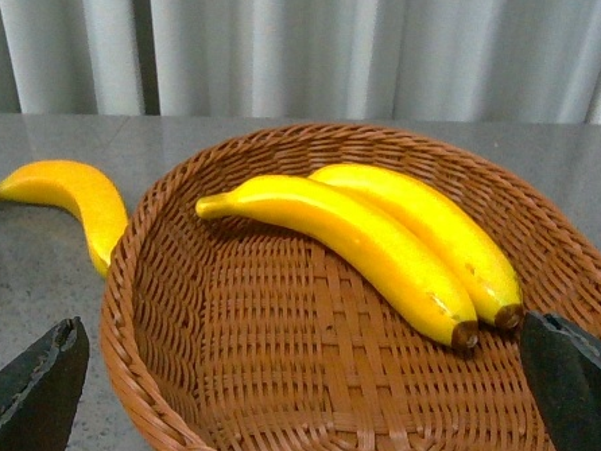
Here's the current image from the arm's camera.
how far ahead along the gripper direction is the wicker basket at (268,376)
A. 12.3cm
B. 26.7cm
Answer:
A
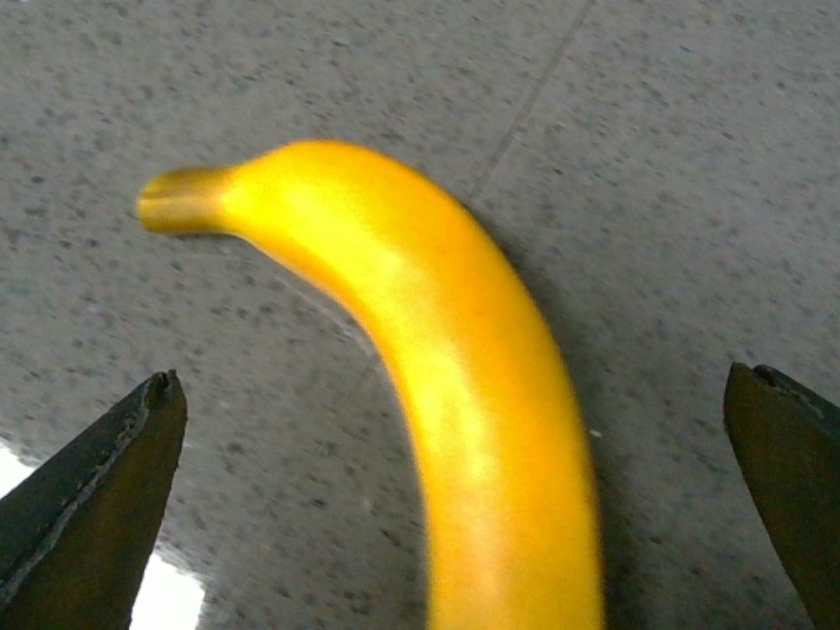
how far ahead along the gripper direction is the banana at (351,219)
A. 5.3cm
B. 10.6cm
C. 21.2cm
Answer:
A
